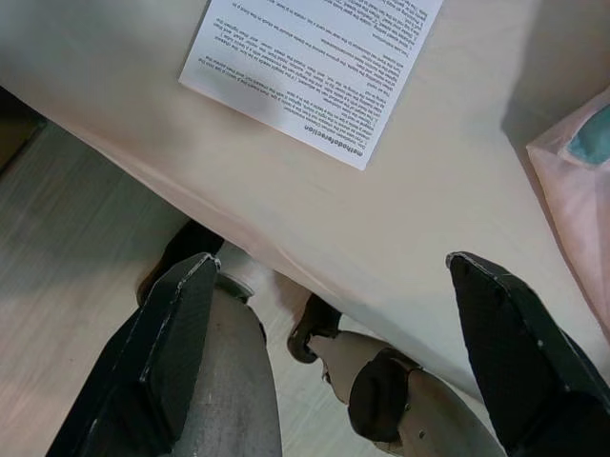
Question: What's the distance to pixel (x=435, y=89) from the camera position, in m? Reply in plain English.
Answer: The distance between the lens and pixel (x=435, y=89) is 0.208 m.

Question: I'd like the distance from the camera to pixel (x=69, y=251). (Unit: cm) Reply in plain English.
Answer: From where the picture was taken, pixel (x=69, y=251) is about 61.2 cm away.

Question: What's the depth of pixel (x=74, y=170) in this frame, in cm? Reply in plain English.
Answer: Seen from the camera, pixel (x=74, y=170) lies at a depth of 58.9 cm.

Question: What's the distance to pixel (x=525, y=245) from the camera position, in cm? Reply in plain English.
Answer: The z-distance from the camera to pixel (x=525, y=245) is 23.2 cm.

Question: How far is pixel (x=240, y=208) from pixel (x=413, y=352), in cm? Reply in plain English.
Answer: Measured point to point, pixel (x=240, y=208) and pixel (x=413, y=352) are 15.0 cm apart.

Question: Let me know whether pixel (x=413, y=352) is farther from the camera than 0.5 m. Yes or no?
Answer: no

